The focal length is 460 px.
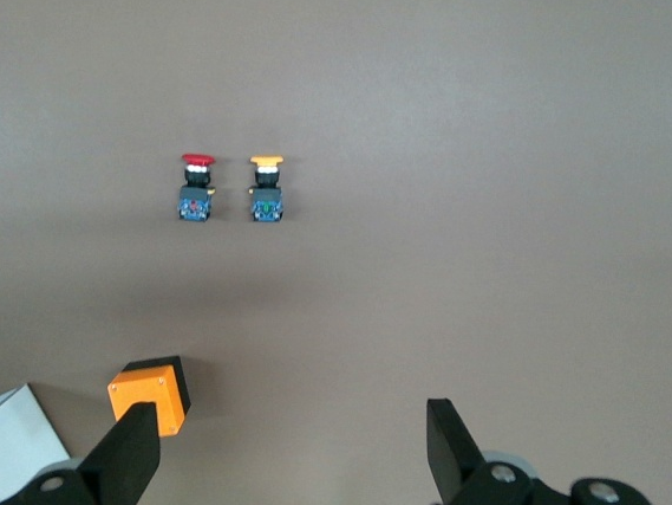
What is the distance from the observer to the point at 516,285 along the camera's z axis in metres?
0.607

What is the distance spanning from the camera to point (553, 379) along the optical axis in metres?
0.637

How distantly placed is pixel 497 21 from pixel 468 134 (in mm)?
133

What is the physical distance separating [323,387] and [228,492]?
0.211 m

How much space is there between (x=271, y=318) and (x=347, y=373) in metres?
0.128

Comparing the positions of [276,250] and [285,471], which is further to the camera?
[285,471]

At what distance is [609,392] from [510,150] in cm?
36.7

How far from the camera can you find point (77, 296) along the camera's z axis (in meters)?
0.583

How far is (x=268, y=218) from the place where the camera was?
547 millimetres

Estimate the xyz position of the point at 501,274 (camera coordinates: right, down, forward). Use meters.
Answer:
(0.216, 0.029, 0.603)

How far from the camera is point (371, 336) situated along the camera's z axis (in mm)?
612

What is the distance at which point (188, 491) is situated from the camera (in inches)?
25.56

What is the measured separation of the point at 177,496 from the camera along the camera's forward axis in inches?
25.58

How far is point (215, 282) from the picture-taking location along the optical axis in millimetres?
588

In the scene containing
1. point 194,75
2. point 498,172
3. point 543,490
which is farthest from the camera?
point 498,172

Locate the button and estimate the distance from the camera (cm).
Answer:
[196,185], 54.1 cm

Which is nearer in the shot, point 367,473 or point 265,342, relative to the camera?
point 265,342

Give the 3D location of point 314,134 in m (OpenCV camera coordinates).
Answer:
(-0.026, -0.144, 0.555)
